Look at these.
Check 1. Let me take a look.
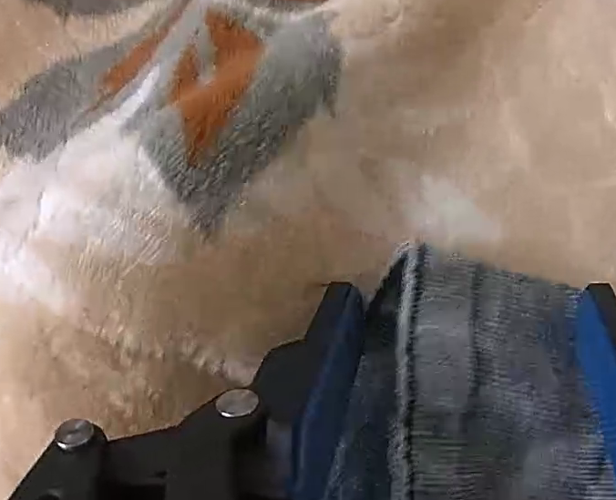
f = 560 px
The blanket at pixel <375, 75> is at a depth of 13 cm.
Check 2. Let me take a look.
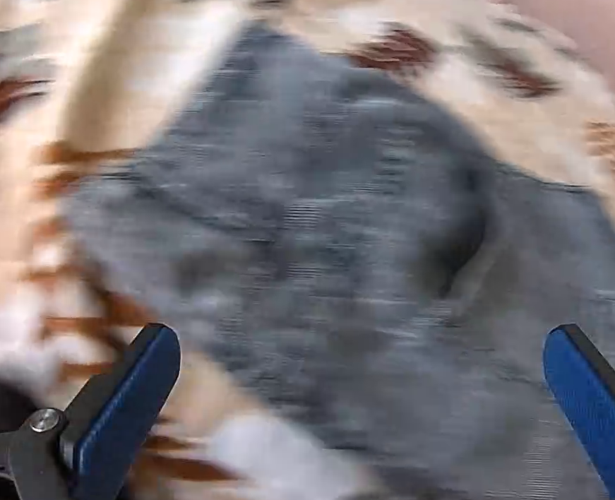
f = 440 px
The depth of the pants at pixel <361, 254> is 16 cm.
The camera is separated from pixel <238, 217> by 16 cm.
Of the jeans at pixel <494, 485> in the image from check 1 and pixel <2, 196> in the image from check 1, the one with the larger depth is pixel <2, 196> in the image from check 1.
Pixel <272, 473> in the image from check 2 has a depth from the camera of 15 cm.
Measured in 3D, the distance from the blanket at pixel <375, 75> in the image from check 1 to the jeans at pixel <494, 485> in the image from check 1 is 10 cm.
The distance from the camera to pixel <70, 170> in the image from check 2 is 16 cm.
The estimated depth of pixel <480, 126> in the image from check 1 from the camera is 14 cm.
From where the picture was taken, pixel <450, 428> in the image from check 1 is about 10 cm away.
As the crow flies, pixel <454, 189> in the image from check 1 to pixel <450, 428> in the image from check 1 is 6 cm.
